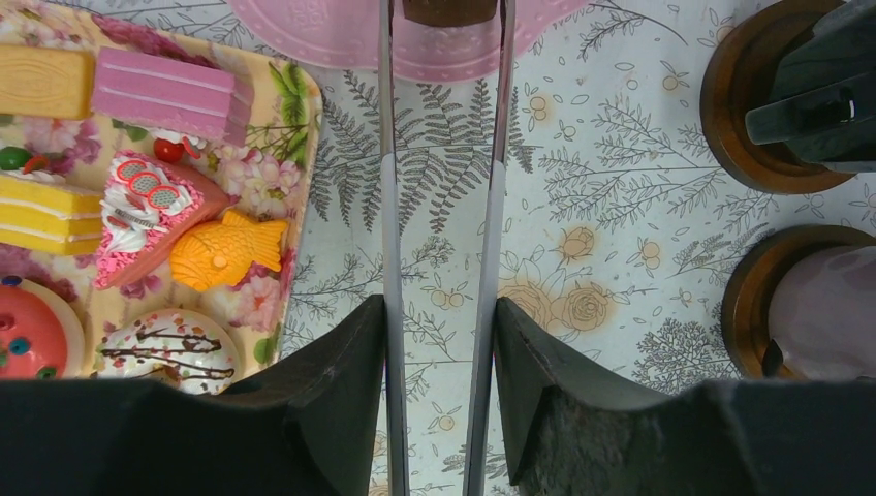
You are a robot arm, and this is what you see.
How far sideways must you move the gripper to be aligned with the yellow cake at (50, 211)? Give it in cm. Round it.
19 cm to the left.
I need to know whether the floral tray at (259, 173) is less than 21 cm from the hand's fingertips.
Yep.
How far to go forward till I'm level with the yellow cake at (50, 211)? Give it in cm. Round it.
About 7 cm.
